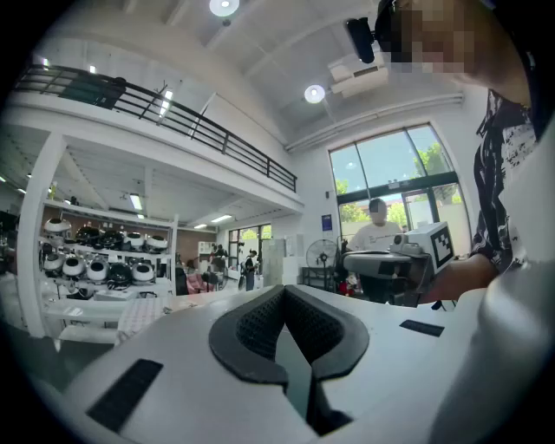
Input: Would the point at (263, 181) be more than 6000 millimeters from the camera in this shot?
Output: no
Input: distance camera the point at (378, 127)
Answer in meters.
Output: 2.981
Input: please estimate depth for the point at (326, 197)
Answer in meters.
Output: 3.818
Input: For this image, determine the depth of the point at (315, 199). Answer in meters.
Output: 4.068
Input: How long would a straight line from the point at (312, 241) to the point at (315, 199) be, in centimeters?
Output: 131.3
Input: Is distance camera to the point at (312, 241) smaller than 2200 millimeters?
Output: no
